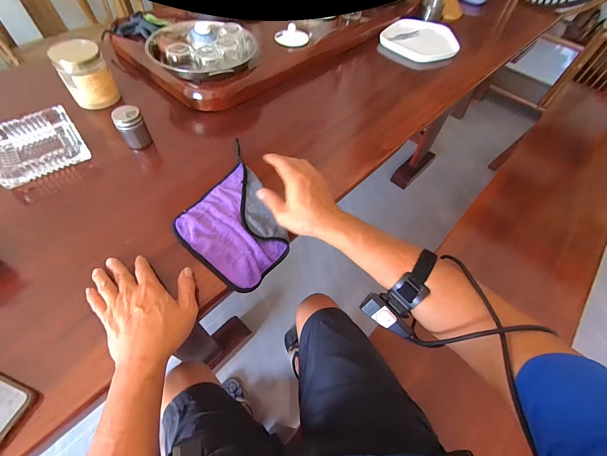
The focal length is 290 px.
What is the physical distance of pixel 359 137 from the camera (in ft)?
2.159

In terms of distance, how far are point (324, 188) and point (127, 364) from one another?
32.9cm

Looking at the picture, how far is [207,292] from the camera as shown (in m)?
0.436

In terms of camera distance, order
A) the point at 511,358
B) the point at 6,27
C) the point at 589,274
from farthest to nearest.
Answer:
the point at 6,27 > the point at 589,274 > the point at 511,358

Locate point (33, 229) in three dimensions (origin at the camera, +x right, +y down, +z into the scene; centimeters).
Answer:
(-48.4, 0.2, 51.6)

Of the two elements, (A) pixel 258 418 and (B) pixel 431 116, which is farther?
(A) pixel 258 418

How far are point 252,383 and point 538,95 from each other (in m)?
2.442

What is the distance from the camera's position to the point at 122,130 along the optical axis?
21.76 inches

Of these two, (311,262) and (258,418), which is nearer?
(258,418)

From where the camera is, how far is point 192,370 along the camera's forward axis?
0.612 meters

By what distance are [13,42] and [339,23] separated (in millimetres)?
1431

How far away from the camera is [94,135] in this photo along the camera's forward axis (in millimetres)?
697

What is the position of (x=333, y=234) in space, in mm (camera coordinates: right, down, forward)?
(42, 9, 397)

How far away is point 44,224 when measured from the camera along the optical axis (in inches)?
21.07

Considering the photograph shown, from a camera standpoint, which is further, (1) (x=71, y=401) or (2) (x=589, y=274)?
(2) (x=589, y=274)

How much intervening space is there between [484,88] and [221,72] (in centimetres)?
207.5

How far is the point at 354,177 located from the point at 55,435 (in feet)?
1.904

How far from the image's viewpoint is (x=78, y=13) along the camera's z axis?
1383 mm

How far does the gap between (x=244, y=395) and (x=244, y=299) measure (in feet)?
1.077

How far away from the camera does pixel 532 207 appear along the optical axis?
3.182 ft

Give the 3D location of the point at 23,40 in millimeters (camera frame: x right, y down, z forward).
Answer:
(-1248, -834, 1283)

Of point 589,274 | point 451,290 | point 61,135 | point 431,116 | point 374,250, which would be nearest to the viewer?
point 451,290

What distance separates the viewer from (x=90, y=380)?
1.179 feet
